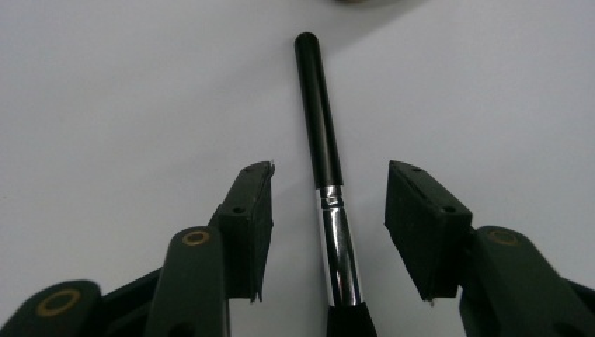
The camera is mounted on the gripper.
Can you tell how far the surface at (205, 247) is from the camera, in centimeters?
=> 6.5 centimeters
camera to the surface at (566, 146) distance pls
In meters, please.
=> 0.134 meters
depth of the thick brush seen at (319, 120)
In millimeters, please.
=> 134 millimeters
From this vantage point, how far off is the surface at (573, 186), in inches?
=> 5.1 inches
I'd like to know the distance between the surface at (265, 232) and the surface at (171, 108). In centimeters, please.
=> 8.9 centimeters
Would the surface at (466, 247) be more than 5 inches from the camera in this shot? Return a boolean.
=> false
